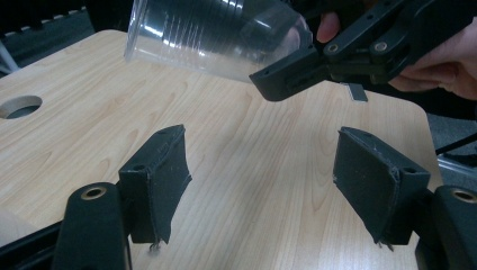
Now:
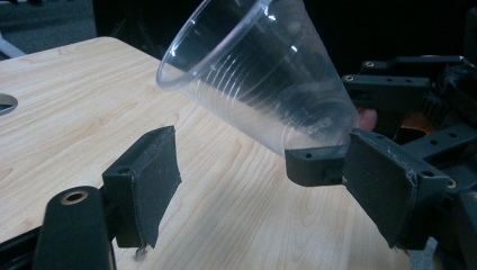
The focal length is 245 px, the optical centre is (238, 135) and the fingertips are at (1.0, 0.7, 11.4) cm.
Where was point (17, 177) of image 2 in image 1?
[57, 157]
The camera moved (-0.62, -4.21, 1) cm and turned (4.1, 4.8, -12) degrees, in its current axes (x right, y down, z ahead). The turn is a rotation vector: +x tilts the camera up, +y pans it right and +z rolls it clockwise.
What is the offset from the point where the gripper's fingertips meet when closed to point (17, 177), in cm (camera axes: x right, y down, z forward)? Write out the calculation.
Same point in image 1: (57, 157)
Lens distortion: small
With the camera's turn undone = (57, 157) rotated by (-4.1, -4.8, 12) degrees = (20, 133)
Shift in y = 133 - 177 = -44 px
Pixels from centre = 133 - 135 = -2 px
Depth = (focal length * move down - pixels from centre * move ahead) / shift = (245 * (-4.21) - (-2) * 1) / (-44) = (-1031.45 - (-2)) / (-44) = -1029.45 / (-44) = 23.4 cm
Right of the camera ≈ -21.3 cm
Down from the camera ≈ 4.0 cm
From the fingertips = (right, down, depth) - fingertips = (-21.3, 4.0, 23.4) - (1.0, 0.7, 11.4) = (-22.3, 3.3, 12.0) cm
Would closing now pinch that exact spot? no
